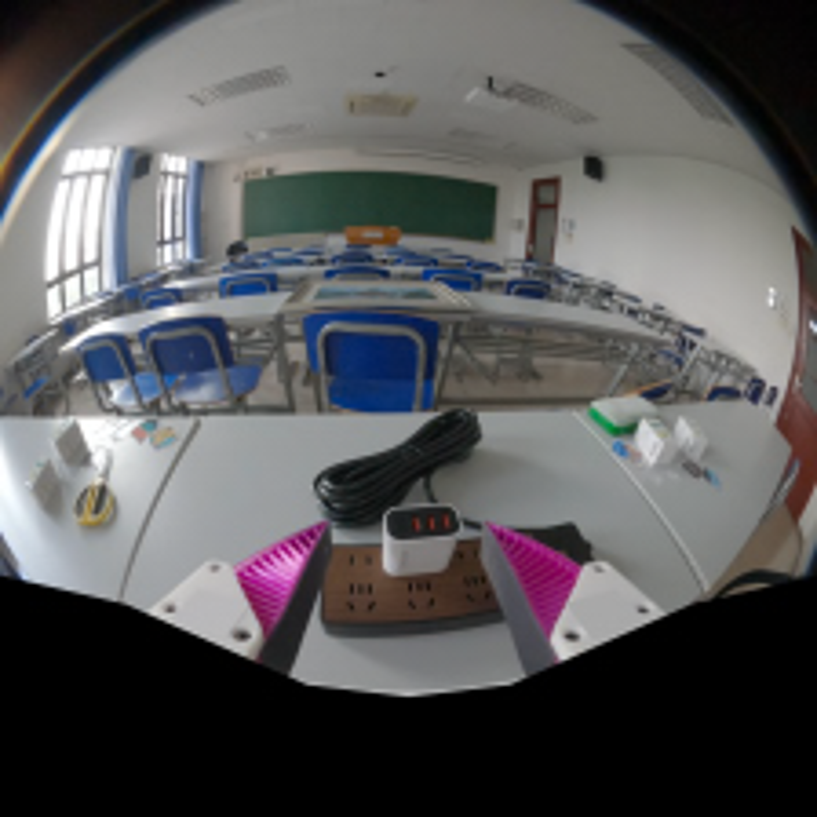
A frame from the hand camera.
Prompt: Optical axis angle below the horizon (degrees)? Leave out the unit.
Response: 32

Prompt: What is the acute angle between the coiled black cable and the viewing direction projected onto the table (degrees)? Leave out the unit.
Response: 46

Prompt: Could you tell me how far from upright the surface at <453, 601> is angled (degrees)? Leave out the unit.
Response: 89

